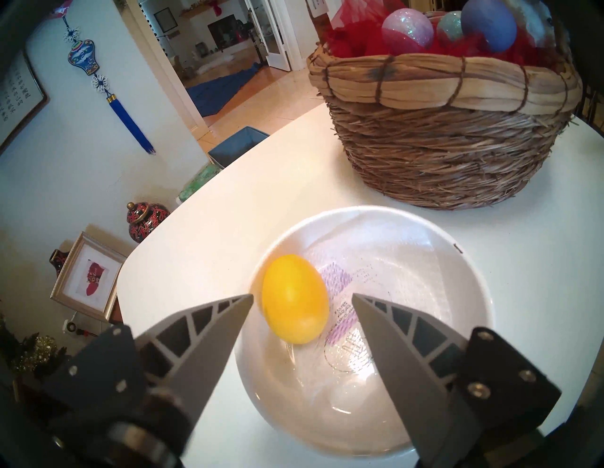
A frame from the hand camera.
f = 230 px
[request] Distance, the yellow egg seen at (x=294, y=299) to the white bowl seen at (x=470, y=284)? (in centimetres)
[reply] roughly 9.8 cm
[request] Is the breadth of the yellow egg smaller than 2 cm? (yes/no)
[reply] no
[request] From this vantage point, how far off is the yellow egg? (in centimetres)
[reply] roughly 12.8 cm
